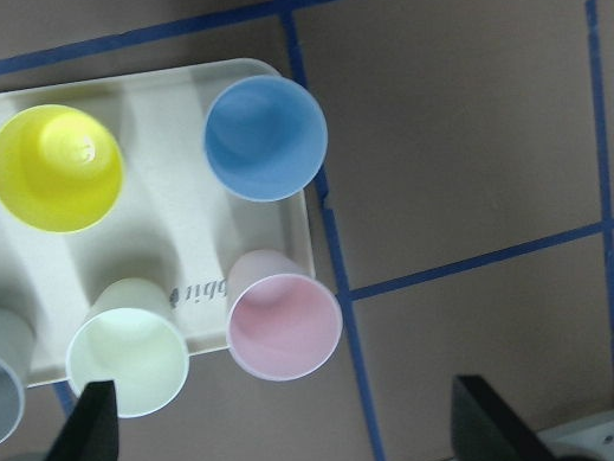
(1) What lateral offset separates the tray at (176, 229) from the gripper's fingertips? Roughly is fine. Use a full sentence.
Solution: The side offset from the fingertips to the tray at (176, 229) works out to 6 cm left.
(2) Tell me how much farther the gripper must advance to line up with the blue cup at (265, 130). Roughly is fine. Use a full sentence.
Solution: Measured along the approach axis, the fingertips are short of the blue cup at (265, 130) by 24 cm.
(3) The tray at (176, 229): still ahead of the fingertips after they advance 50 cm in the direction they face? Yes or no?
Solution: no
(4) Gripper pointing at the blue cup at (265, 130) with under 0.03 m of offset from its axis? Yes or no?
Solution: no
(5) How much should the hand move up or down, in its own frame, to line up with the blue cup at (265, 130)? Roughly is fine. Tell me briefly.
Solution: It's 7 cm up.
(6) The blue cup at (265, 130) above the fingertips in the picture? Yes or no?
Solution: Yes.
